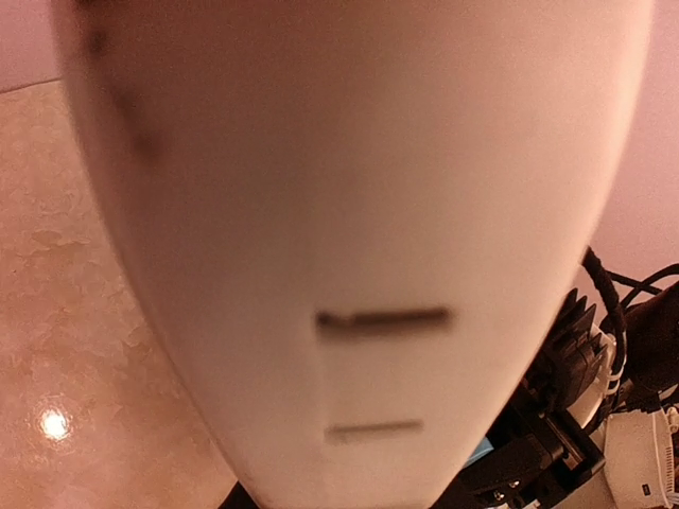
Operator: Tell me which of point 637,228 and point 534,471 sits nearer to the lens. Answer in JSON.
Robot: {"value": "point 534,471"}
Operator: what is distance of point 570,347 to the camera
(Unit: cm) Answer in JSON.
Robot: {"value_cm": 12.1}
Operator: Given point 25,266 and point 609,220, return the one farther from the camera. Answer in JSON.
Robot: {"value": "point 609,220"}
